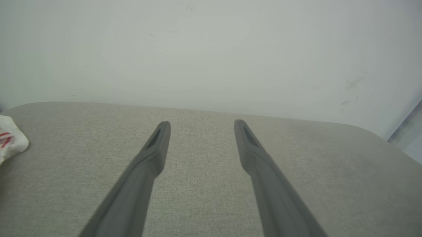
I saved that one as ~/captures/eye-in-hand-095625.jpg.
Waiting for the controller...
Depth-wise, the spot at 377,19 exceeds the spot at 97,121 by 22.2 centimeters.
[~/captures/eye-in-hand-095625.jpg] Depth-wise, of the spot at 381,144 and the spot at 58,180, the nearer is the spot at 58,180.
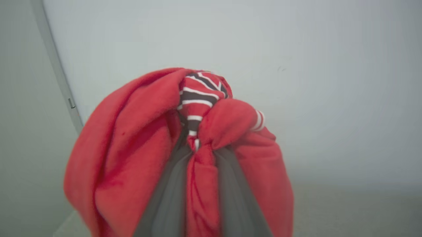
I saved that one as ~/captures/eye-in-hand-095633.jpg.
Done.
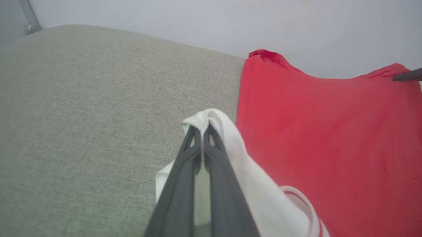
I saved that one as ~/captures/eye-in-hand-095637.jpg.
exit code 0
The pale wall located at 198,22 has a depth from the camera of 48.5 centimeters.
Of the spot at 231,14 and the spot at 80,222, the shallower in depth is the spot at 80,222.
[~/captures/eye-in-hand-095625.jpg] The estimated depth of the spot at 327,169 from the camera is 31.0 centimeters.
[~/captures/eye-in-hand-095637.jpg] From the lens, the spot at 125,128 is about 16.5 centimeters away.
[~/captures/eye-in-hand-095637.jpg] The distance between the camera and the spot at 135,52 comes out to 27.9 centimeters.
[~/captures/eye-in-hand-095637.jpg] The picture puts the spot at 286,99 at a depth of 25.3 centimeters.
